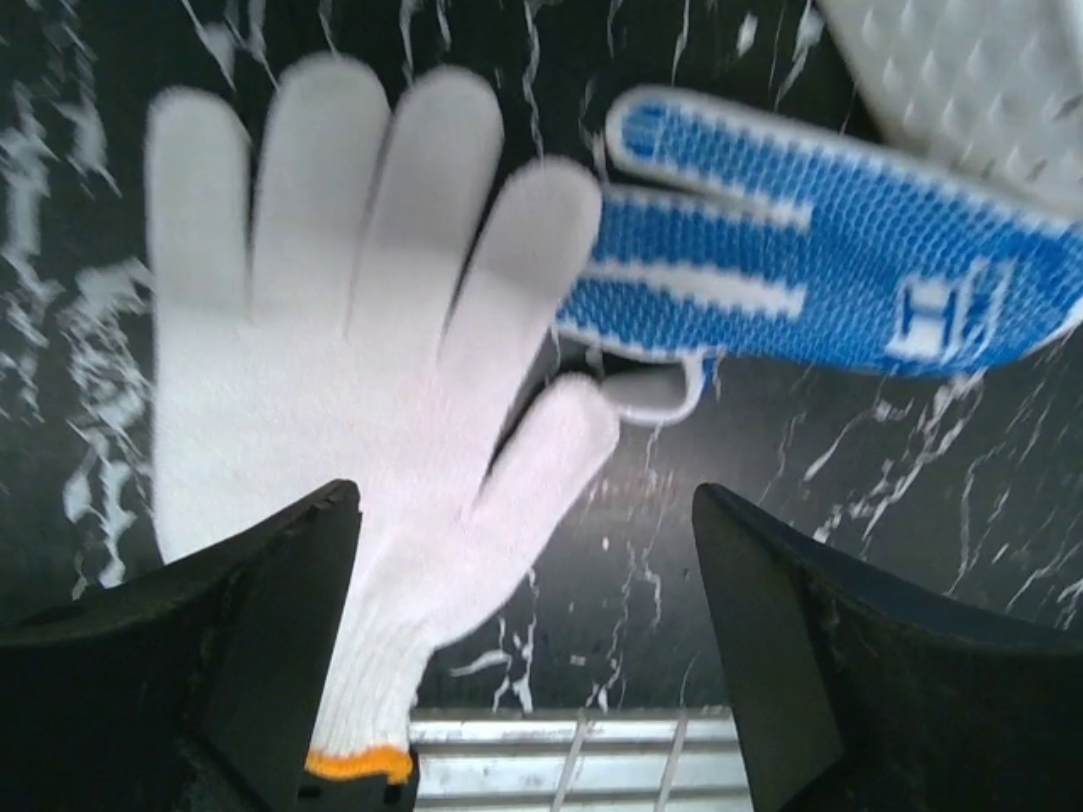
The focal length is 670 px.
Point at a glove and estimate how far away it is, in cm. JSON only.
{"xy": [325, 359], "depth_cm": 19.9}
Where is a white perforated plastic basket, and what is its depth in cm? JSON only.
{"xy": [972, 83], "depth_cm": 18.7}
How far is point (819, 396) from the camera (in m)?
0.25
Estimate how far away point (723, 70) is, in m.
0.20
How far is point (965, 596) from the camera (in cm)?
30.5
